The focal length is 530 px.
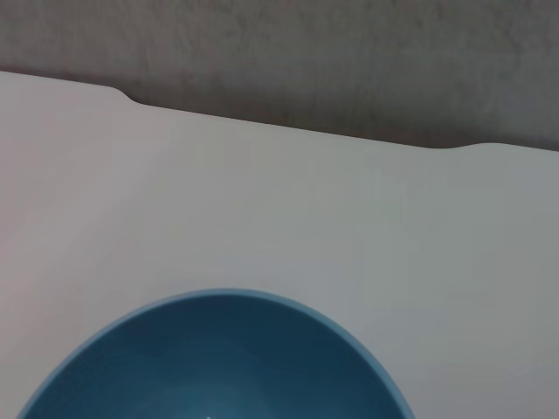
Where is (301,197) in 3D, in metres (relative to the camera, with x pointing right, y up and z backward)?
(0.014, 0.011, -0.457)

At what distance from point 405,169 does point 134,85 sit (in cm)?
33.5

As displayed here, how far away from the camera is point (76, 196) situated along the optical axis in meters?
0.471

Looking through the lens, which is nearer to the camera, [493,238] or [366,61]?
[493,238]

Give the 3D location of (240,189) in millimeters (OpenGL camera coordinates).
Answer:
(-40, 19, -468)

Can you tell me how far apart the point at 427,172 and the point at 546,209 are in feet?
0.327

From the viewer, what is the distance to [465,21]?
0.453 m

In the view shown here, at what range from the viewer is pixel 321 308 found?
362mm

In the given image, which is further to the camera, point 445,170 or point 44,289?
point 445,170

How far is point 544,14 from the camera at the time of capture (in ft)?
1.414

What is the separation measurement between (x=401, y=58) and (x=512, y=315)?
255mm

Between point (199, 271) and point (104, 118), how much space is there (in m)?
0.265

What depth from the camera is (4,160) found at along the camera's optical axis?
0.520 meters

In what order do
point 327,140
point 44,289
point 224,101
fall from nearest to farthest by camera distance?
point 44,289 < point 327,140 < point 224,101

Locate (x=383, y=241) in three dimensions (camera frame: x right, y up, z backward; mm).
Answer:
(76, -24, -411)

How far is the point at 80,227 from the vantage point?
43.9 centimetres

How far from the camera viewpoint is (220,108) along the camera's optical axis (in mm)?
595

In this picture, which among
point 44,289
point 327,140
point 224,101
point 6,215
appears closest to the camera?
point 44,289

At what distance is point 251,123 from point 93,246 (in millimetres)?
211

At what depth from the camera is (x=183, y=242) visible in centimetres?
42.0

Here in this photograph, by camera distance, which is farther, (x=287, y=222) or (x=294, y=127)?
(x=294, y=127)

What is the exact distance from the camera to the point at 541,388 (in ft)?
1.020

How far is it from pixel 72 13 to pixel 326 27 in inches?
11.42
